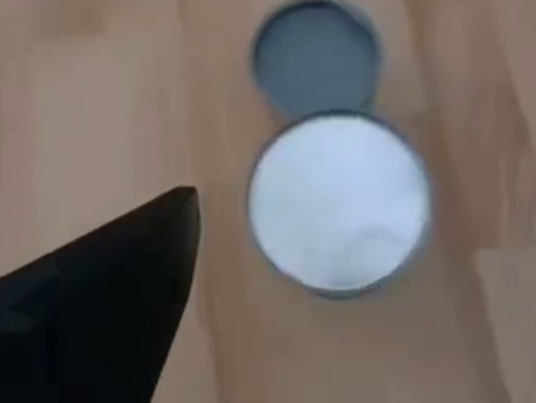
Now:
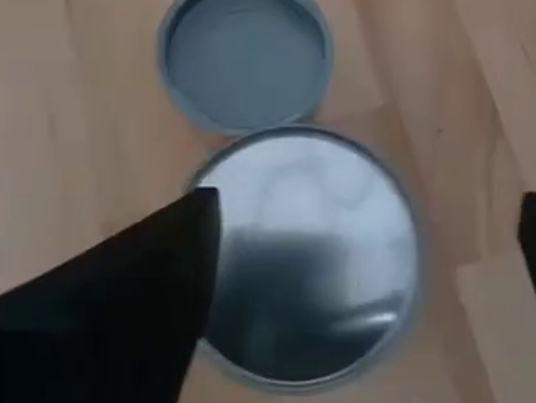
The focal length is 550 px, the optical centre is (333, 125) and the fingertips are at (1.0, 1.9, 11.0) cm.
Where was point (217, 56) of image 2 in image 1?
[294, 60]
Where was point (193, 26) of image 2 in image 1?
[277, 36]
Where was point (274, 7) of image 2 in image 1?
[340, 24]
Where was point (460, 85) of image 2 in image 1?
[495, 95]
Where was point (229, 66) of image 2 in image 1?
[302, 68]
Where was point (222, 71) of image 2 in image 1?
[296, 72]
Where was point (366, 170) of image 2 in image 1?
[398, 146]
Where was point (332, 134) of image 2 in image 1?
[370, 117]
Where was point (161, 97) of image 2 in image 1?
[249, 91]
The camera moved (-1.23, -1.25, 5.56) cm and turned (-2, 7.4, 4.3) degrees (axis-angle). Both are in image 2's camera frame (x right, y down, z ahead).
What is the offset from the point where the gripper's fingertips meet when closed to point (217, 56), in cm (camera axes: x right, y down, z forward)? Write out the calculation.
Match in image 1: (294, 60)
Lens distortion: small, but the parallax is too slight for a reliable depth
Depth: about 20.2 cm
Right of the camera = (x - centre x) * depth / focal length = (217 - 333) * 20.2 / 550 = -4.3 cm
Down from the camera = (y - centre y) * depth / focal length = (56 - 125) * 20.2 / 550 = -2.5 cm
From the fingertips = (right, down, depth) - fingertips = (-4.3, -2.5, 20.2) - (1.0, 1.9, 11.0) = (-5.3, -4.4, 9.2) cm
If I closed now, would that point be between the fingertips? no
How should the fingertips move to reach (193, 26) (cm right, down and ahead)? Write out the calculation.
Match in image 1: (277, 36)
Lens distortion: small
Without the rotation = (277, 36) rotated by (2, -7.4, -4.3) degrees = (196, 21)
Parallax in y = 21 - 26 = -5 px, too small to triangulate
Depth: about 20.3 cm
Right of the camera = (x - centre x) * depth / focal length = (193 - 333) * 20.3 / 550 = -5.2 cm
Down from the camera = (y - centre y) * depth / focal length = (26 - 125) * 20.3 / 550 = -3.7 cm
From the fingertips = (right, down, depth) - fingertips = (-5.2, -3.7, 20.3) - (1.0, 1.9, 11.0) = (-6.2, -5.6, 9.3) cm
If I closed now, would that point be between the fingertips? no
